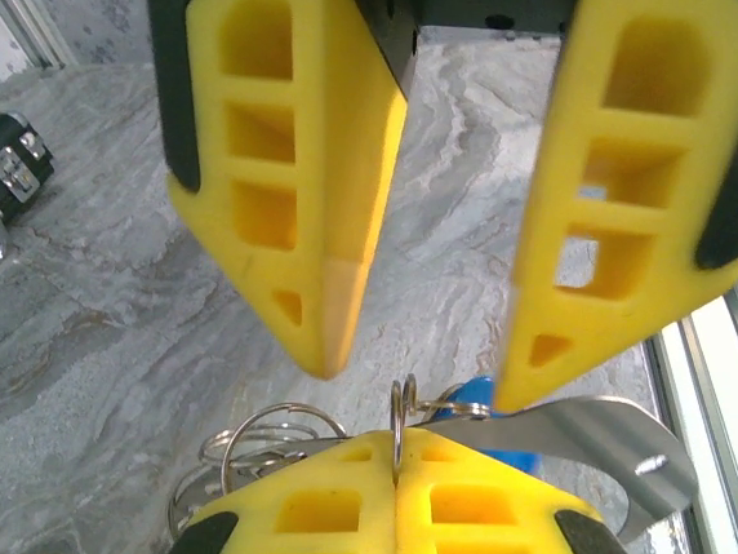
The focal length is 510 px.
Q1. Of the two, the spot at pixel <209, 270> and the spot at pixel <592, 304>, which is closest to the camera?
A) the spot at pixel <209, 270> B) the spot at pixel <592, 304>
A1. B

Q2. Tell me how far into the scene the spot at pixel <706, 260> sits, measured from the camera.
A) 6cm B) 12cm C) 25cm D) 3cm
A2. A

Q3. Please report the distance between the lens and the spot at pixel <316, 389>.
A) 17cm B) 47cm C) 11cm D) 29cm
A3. D

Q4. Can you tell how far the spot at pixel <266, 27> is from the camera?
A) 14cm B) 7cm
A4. B

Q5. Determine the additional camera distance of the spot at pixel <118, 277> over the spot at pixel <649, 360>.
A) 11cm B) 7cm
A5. A

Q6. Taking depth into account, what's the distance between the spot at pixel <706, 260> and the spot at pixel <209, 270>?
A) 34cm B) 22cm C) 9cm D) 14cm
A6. A

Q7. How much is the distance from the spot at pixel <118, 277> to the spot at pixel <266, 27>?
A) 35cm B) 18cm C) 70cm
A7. A

